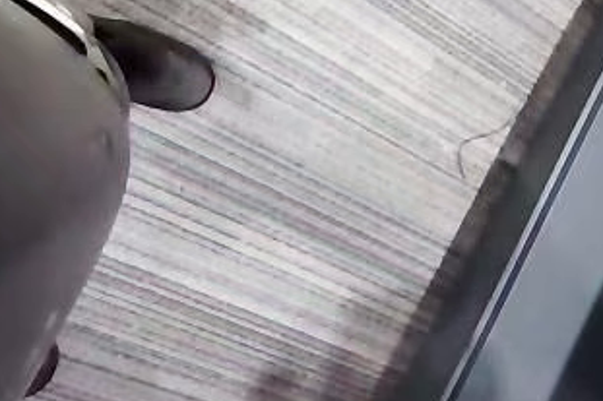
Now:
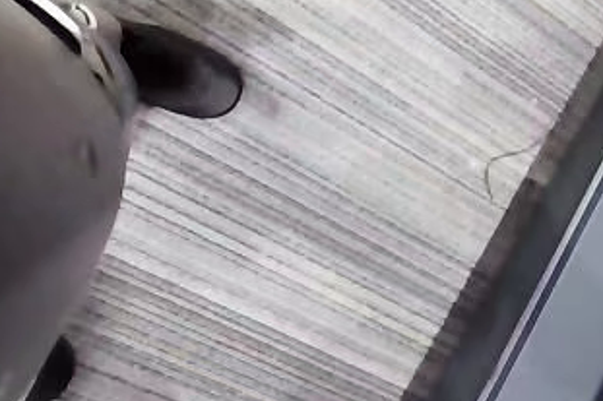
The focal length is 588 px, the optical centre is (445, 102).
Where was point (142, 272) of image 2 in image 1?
[122, 264]
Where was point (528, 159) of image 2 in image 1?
[499, 140]
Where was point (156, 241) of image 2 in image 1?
[134, 233]
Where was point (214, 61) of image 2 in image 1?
[185, 54]
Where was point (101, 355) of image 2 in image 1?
[85, 346]
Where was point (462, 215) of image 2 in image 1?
[436, 197]
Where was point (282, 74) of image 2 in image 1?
[254, 65]
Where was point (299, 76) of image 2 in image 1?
[271, 67]
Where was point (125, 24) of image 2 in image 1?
[95, 20]
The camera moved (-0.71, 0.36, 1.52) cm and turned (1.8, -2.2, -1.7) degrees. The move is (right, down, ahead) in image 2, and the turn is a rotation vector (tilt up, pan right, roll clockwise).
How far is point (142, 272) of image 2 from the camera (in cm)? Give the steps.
Match in image 1: (122, 264)
Lens distortion: small
With the camera's turn undone = (122, 264) rotated by (-1.8, 2.2, 1.7) degrees = (143, 271)
Parallax in x = 143 - 142 = 1 px, too small to triangulate
Depth by eye ≈ 51.6 cm
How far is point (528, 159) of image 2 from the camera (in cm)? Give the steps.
Match in image 1: (499, 140)
Lens distortion: small
With the camera's turn undone = (499, 140) rotated by (-1.8, 2.2, 1.7) degrees = (521, 161)
Parallax in x = 521 - 528 = -7 px, too small to triangulate
Depth by eye ≈ 62.8 cm
